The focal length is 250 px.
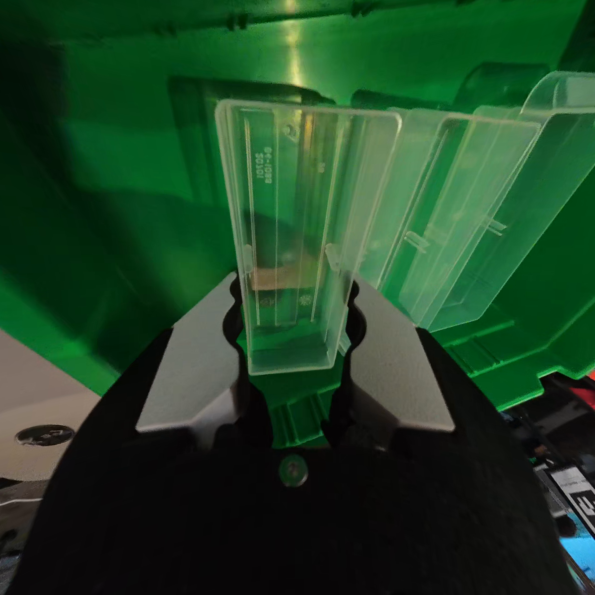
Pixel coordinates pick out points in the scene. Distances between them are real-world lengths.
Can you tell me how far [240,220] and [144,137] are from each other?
4.7 centimetres

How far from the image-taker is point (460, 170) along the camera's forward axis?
13.8cm

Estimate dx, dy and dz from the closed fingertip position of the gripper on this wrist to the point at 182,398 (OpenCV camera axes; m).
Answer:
(-0.030, 0.042, -0.085)

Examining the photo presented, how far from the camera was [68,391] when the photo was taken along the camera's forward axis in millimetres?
176

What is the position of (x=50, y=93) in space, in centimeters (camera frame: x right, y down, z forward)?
(-8.3, -6.9, 8.4)

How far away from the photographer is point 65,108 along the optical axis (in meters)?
0.087

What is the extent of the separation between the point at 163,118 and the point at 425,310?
191mm

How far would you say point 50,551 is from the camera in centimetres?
4.3

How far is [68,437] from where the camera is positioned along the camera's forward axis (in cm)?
20.9

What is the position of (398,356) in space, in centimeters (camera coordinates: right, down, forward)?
(3.2, 1.9, 8.0)

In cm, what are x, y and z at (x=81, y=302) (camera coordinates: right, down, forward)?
(-8.7, 0.2, 10.0)

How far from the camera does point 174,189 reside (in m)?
0.114

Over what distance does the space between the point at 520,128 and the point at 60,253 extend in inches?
7.93

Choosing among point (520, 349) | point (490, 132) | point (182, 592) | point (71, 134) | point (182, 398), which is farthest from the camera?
point (520, 349)

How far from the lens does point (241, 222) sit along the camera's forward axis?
0.123 meters

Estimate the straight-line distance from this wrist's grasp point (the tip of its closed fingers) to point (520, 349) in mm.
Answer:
186

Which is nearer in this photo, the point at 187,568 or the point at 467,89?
the point at 187,568

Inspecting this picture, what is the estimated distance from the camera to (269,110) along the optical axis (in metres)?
0.102

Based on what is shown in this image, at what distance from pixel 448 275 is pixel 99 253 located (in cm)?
20.7

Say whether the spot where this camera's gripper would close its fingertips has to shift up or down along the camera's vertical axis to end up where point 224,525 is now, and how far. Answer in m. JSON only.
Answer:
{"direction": "down", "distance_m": 0.054}

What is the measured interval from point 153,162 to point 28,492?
2.253 m

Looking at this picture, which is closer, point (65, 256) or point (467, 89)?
point (65, 256)

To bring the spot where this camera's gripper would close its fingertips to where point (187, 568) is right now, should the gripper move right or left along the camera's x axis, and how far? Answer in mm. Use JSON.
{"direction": "left", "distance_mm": 16}

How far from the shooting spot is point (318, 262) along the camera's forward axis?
0.147m

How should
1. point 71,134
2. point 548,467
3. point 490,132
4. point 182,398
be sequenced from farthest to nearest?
point 548,467 → point 490,132 → point 71,134 → point 182,398

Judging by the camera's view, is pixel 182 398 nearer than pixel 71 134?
Yes

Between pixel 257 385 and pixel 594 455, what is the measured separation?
8.613ft
